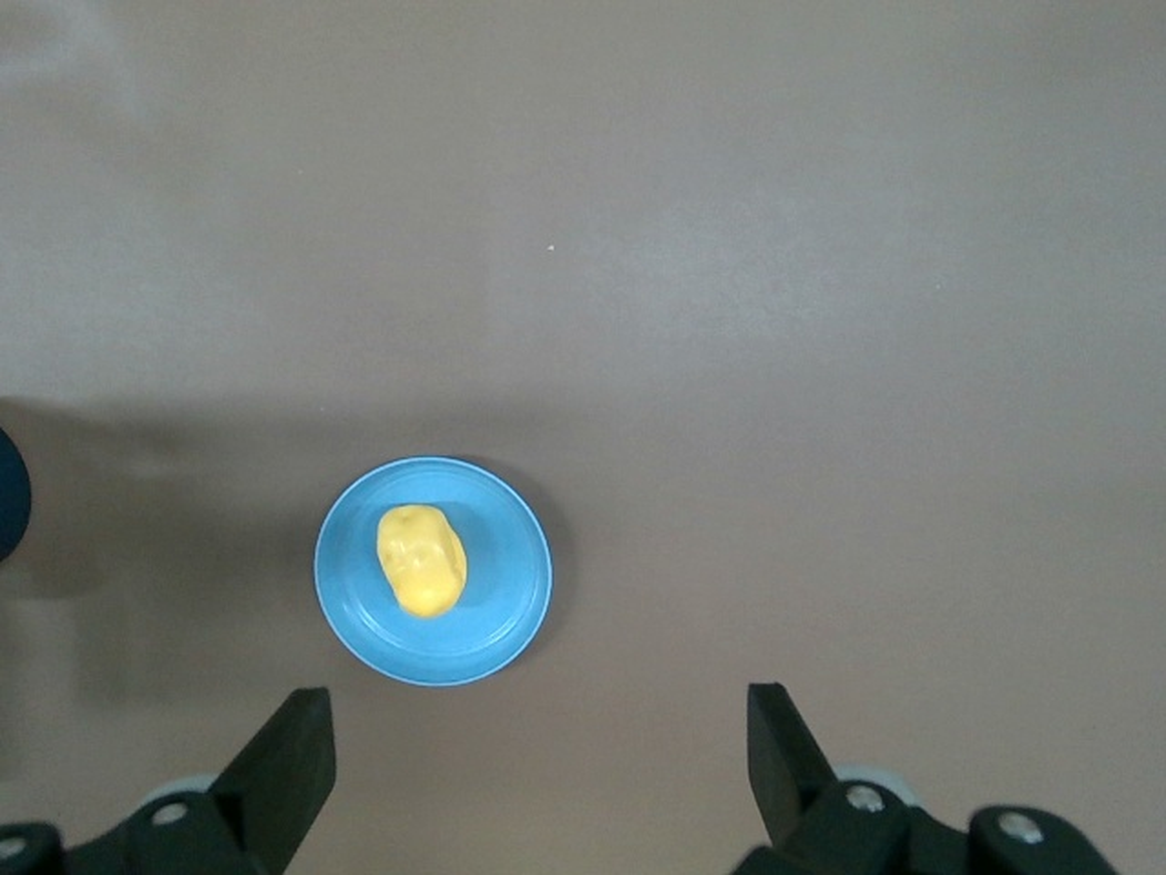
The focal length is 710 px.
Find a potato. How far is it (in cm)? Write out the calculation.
Position in the image: (423, 560)
Opposite edges: (399, 507), (447, 609)
Size in pixels = √((447 − 399)² + (609 − 507)²) = 113 px
Actual size ≈ 8.9 cm
Distance from the camera = focal length × actual size / size in pixels = 710 × 8.9 / 113 = 55.9 cm
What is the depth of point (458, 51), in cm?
54.5
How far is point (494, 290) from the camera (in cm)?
57.1
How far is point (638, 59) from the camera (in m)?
0.544
